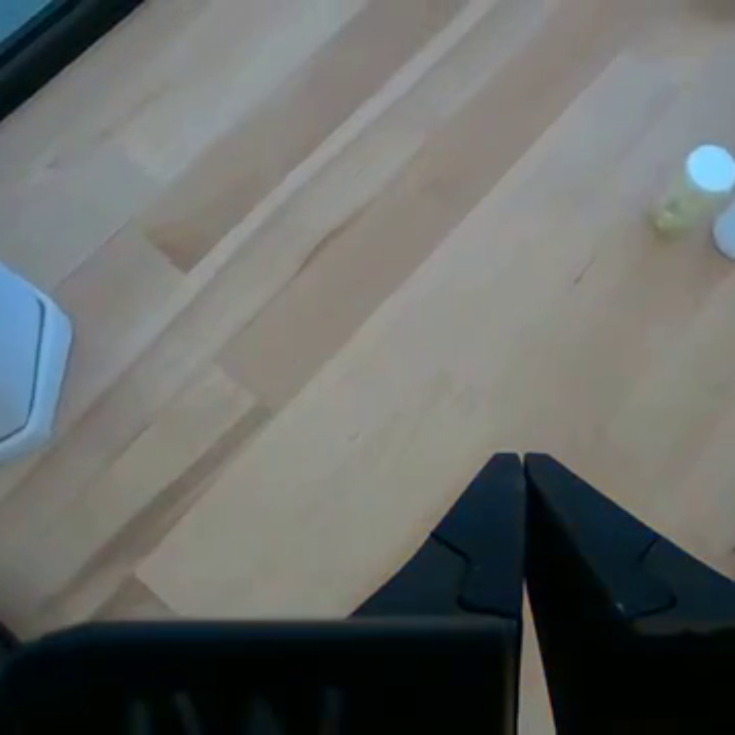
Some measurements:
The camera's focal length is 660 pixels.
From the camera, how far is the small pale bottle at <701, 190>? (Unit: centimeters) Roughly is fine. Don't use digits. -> thirty-four centimetres
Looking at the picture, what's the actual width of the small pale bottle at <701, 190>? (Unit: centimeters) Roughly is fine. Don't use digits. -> three centimetres
